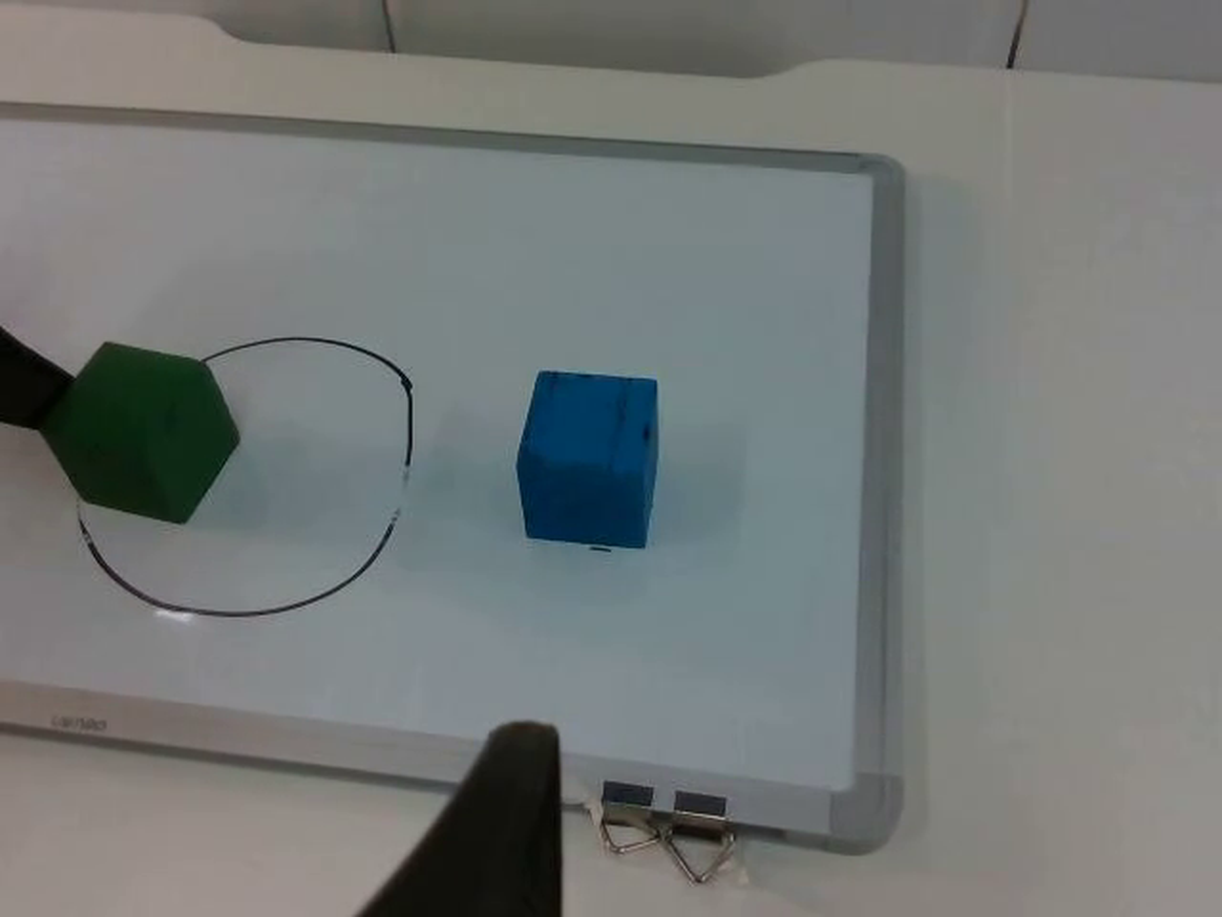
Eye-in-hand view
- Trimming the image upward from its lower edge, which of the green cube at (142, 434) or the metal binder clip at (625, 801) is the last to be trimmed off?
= the green cube
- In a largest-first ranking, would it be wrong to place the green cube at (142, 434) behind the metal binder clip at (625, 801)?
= yes
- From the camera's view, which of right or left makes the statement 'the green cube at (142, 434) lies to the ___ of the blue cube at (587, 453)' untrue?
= right
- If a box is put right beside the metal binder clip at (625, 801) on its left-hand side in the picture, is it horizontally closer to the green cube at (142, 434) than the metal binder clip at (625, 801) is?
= yes
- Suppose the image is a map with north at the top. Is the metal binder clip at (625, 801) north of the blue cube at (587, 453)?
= no
